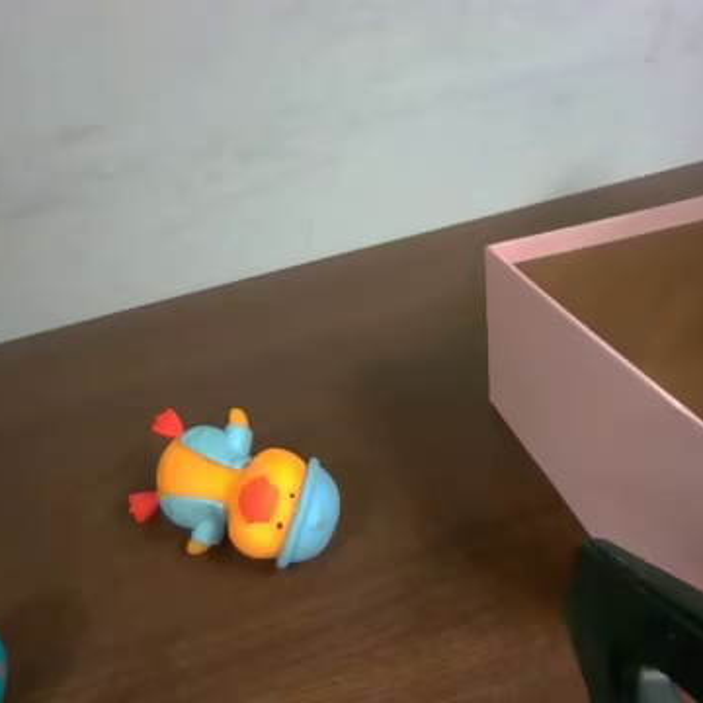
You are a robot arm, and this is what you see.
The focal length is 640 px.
How much more must the gripper move forward for its fingers to be level with the duck toy near (258, 498)? Report lengths in centimetres. A rough figure will do.

I'd say 16 centimetres.

Is my end effector aligned on the duck toy near (258, 498) inside 5 centimetres? Write 1 for yes and 0 for no.

0

